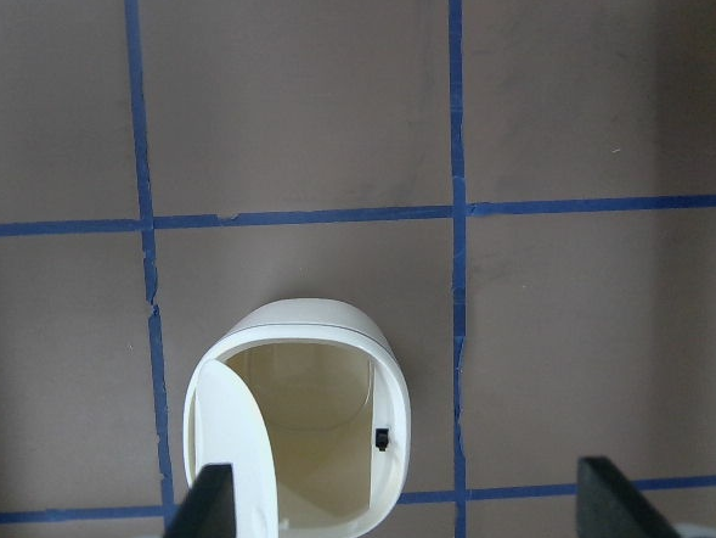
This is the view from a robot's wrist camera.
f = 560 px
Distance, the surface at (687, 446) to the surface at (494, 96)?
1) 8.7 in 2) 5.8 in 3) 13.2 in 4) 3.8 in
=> 3
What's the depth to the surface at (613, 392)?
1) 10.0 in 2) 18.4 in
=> 2
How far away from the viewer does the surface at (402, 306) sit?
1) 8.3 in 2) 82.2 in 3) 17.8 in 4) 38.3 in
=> 3
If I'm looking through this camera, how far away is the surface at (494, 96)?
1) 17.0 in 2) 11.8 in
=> 1
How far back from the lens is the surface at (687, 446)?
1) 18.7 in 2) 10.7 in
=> 1
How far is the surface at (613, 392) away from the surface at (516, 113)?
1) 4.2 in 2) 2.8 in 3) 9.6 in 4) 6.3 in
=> 3
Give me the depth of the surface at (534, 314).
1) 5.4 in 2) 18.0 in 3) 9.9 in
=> 2
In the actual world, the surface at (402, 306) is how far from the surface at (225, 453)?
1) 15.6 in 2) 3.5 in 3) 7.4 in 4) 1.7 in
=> 3
